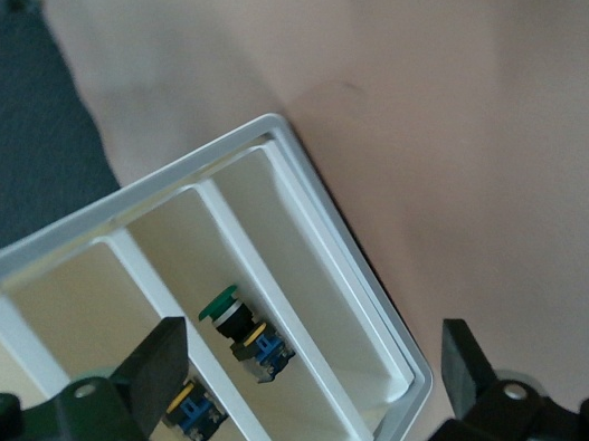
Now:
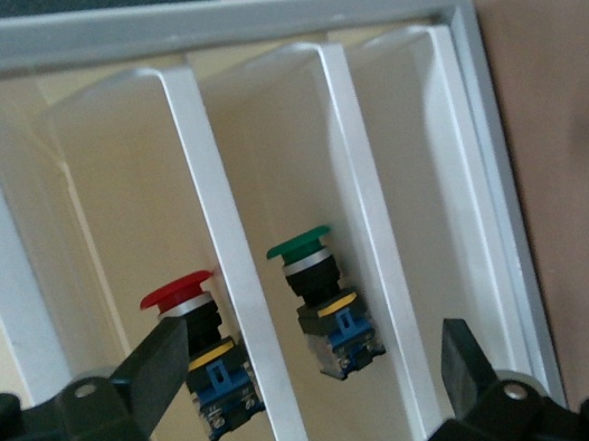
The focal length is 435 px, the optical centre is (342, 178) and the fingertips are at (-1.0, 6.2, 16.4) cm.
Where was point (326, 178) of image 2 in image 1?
[223, 255]
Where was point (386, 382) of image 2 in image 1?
[302, 374]
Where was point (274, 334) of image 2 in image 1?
[220, 367]
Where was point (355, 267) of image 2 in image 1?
[260, 306]
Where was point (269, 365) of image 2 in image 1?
[223, 387]
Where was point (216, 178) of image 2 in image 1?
[153, 279]
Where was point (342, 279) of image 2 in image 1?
[255, 316]
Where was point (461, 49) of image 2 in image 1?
[285, 151]
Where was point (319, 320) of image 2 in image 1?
[246, 349]
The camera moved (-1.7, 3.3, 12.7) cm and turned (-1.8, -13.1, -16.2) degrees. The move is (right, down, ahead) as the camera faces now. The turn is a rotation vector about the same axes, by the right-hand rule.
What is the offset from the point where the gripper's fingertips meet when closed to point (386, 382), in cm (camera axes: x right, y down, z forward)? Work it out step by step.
In image 1: (302, 374)
Lens distortion: small
With the camera's turn undone = (302, 374) rotated by (1.8, 13.1, 16.2) degrees = (350, 352)
Parallax in x = 350 - 386 = -36 px
Pixels from centre = 350 - 342 = 8 px
Depth = (focal length * move right - pixels from centre * move ahead) / parallax = (435 * (-1.7) - 8 * 12.7) / (-36) = (-739.5 - 101.6) / (-36) = -841.1 / (-36) = 23.4 cm
Right of the camera = (x - centre x) * depth / focal length = (386 - 342) * 23.4 / 435 = 2.4 cm
Down from the camera = (y - centre y) * depth / focal length = (382 - 178) * 23.4 / 435 = 11.0 cm
From the fingertips = (right, down, depth) - fingertips = (2.4, 11.0, 23.4) - (-1.0, 6.2, 16.4) = (3.4, 4.8, 7.0) cm
Between the fingers? no
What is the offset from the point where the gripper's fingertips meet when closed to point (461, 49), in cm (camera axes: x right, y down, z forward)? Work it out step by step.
In image 1: (285, 151)
Lens distortion: small
With the camera's turn undone = (285, 151) rotated by (1.8, 13.1, 16.2) degrees = (395, 137)
Parallax in y = 137 - 49 = 88 px
Pixels from centre = 137 - 178 = -41 px
Depth = (focal length * move down - pixels from centre * move ahead) / parallax = (435 * 3.3 - (-41) * 12.7) / 88 = (1435.5 - (-520.7)) / 88 = 1956.2 / 88 = 22.2 cm
Right of the camera = (x - centre x) * depth / focal length = (461 - 342) * 22.2 / 435 = 6.1 cm
Down from the camera = (y - centre y) * depth / focal length = (49 - 178) * 22.2 / 435 = -6.6 cm
From the fingertips = (right, down, depth) - fingertips = (6.1, -6.6, 22.2) - (-1.0, 6.2, 16.4) = (7.1, -12.8, 5.8) cm
Between the fingers? no
